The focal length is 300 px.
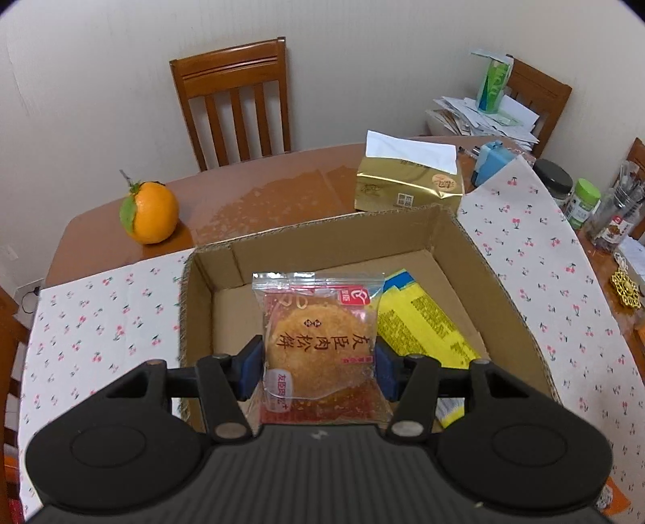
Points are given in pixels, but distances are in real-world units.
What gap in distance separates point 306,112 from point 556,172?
0.936 metres

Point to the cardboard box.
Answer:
[500,282]

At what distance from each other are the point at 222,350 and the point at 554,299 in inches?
14.87

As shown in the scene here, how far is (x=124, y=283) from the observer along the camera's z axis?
1.046 feet

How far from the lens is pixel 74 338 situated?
0.269 m

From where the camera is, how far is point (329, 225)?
27.0 centimetres

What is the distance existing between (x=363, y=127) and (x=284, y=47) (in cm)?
48.6

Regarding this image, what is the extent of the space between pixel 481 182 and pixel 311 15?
0.848 m

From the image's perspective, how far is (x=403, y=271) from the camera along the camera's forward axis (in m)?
0.276

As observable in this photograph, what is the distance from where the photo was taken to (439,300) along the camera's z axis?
0.282 meters

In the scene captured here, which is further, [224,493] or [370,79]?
[370,79]

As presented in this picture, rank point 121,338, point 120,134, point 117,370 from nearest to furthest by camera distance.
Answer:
point 117,370 < point 121,338 < point 120,134

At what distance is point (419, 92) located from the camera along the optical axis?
1.052m

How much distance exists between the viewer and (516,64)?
2.844ft

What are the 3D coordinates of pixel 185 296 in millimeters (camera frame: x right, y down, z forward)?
(-104, 20, 217)

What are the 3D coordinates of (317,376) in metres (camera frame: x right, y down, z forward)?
(-0.001, 0.050, 0.135)

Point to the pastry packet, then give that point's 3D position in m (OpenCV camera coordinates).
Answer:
(319, 343), at (0.000, 0.035, 0.141)

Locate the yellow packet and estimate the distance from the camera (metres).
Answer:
(427,327), 0.241 metres

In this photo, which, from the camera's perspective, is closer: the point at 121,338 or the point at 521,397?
the point at 521,397

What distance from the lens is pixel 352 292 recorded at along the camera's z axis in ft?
0.510
